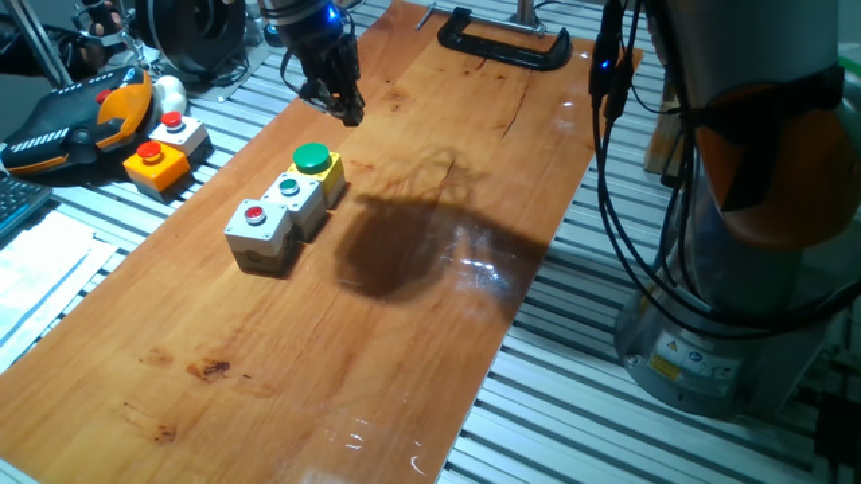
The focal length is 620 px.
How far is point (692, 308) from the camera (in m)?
0.680
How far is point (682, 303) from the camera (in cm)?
68.8
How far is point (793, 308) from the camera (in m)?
0.655
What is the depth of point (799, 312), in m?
0.664
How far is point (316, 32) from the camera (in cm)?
71.4
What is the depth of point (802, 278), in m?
0.651
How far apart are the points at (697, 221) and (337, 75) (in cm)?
46.0
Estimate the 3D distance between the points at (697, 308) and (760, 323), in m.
0.063
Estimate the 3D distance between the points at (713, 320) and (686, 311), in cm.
3.0
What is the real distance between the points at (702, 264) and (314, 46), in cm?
50.3
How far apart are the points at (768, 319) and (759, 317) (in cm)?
1.1
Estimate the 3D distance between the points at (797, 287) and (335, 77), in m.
0.576
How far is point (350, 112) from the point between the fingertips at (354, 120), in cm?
2.8
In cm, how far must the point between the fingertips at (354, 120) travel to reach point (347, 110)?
3.1
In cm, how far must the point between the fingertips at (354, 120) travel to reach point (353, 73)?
6.3
